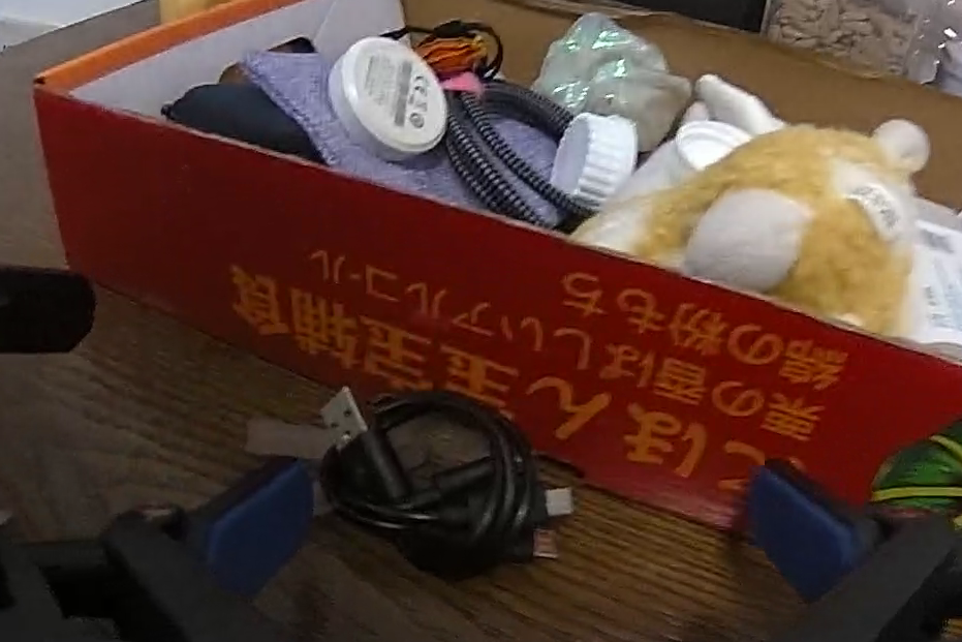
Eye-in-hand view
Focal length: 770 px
The white bottle cap at pixel (386, 96) and the red cardboard box at pixel (656, 380) are 12.2 cm apart.
For the white bottle cap at pixel (386, 96) versus the small white cap at pixel (598, 143), closer to the camera is the white bottle cap.
The span of the white bottle cap at pixel (386, 96) from edge to edge is 4.0 cm.
